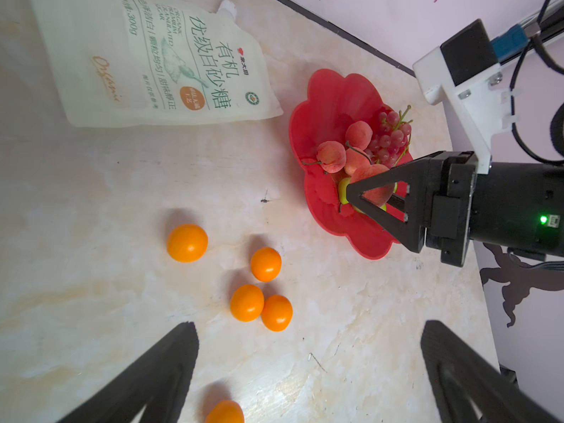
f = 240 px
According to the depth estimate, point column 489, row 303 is 590 millimetres from the camera.
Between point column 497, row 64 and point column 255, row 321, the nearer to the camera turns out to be point column 497, row 64.
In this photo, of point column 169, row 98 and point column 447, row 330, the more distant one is point column 169, row 98.
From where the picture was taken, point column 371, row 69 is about 452 millimetres away.
